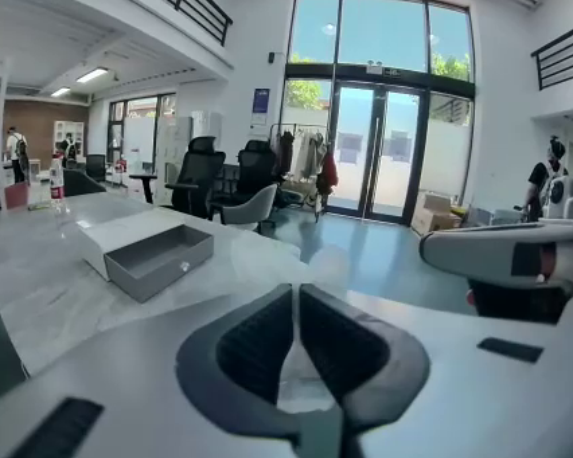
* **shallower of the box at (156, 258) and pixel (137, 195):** the box at (156, 258)
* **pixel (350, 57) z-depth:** 9 ft
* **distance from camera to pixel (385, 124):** 10 ft
